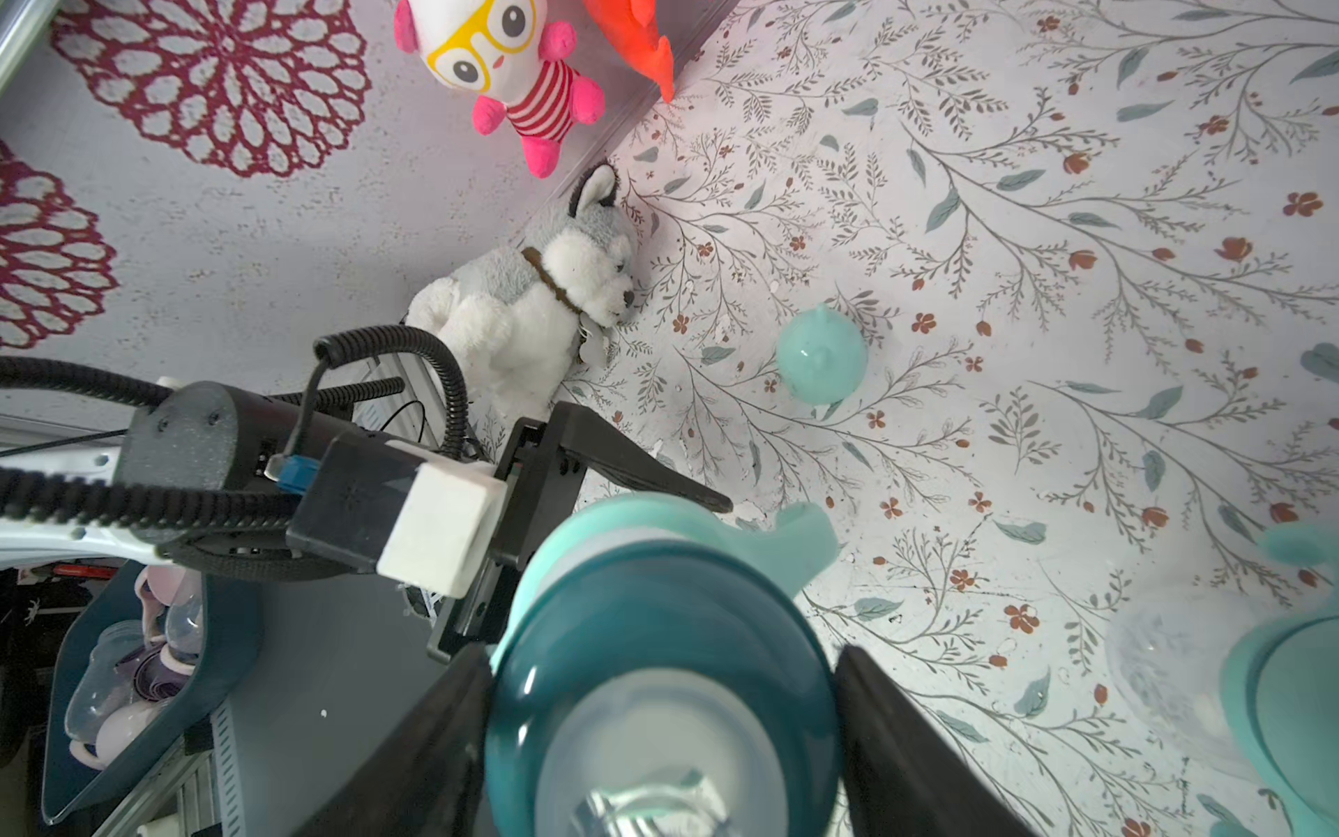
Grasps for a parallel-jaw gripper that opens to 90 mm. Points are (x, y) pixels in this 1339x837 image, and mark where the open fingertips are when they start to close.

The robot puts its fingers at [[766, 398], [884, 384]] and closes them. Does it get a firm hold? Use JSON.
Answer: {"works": false, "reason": "slips"}

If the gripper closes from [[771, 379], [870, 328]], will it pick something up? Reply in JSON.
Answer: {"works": true}

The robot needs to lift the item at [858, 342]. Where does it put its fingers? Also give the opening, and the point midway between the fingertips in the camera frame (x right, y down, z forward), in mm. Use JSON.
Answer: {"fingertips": [[768, 378], [878, 338]], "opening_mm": 86, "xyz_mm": [123, -37, 367]}

